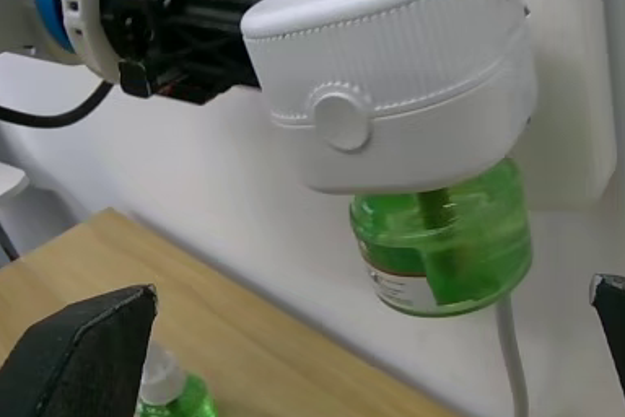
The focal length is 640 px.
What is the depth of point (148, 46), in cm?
20.7
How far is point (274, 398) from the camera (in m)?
0.421
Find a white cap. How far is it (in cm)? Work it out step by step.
Location: (165, 378)
Edges: (157, 404), (170, 352)
Size in the image = √((170 - 157)² + (404 - 352)²) = 54 px
Physical size ≈ 3.3 cm
Depth = focal length × physical size / size in the image = 640 × 3.3 / 54 = 39.1 cm
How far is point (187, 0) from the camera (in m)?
0.198
